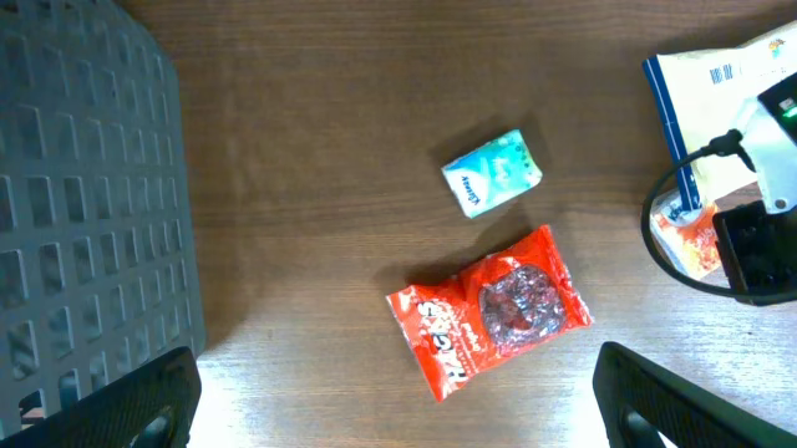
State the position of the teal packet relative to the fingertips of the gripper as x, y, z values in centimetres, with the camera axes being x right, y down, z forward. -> [8.2, -7.8, 26.3]
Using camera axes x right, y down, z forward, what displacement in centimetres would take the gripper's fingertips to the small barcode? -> [27.6, -16.3, 24.5]
